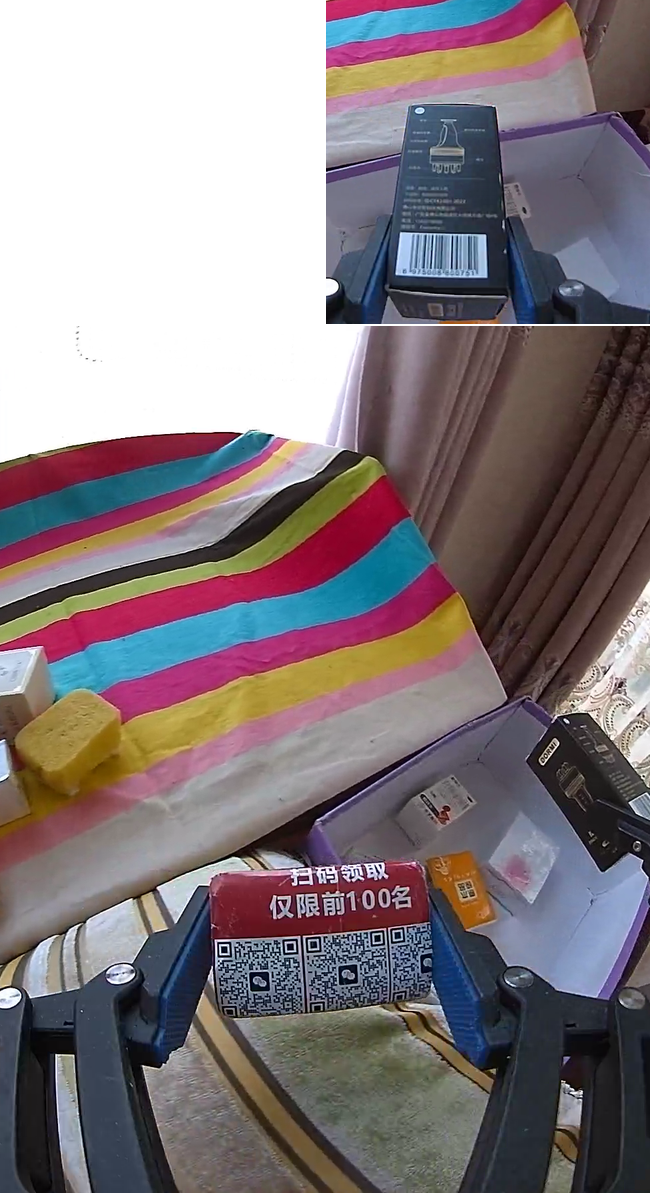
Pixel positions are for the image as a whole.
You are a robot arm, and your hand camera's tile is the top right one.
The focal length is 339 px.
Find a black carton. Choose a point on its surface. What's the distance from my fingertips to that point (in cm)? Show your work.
Where the fingertips would meet: pixel (453, 229), depth ≈ 12.9 cm
Black carton: pixel (451, 200), depth ≈ 11.1 cm
Forward = object depth − fingertip depth = 11.1 − 12.9 = -1.8 cm
Right of the fingertips ≈ -0.1 cm
Down from the fingertips ≈ -1.5 cm
Total distance = √(forward² + right² + down²) = √((-1.8)² + (-0.1)² + (-1.5)²) = 2.3 cm
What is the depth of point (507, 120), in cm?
29.9
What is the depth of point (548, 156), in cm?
32.5
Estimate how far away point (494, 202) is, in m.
0.111
